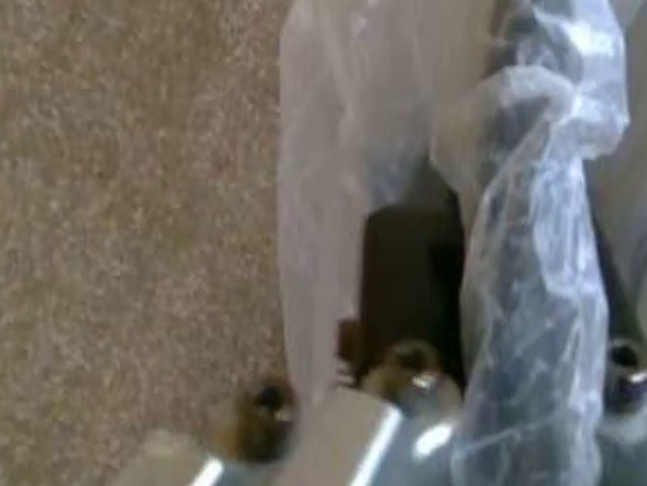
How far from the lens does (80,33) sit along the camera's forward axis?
13.29 inches

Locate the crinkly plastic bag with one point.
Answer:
(538, 151)

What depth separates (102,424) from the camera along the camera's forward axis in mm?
303

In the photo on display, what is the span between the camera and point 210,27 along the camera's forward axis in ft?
1.104

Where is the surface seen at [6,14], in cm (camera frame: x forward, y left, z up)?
(33.8, 14.2, 7.8)

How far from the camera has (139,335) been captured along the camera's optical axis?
12.17 inches

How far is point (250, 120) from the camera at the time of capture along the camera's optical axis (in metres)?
0.328

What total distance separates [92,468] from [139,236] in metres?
0.073

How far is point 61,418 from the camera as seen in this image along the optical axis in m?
0.302

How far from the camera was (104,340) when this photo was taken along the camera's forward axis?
12.15 inches

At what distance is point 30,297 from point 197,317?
6.8 cm

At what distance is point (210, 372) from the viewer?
30.8cm

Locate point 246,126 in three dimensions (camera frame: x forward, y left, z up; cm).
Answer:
(32.7, 3.3, 3.9)

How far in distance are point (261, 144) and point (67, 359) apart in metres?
0.104
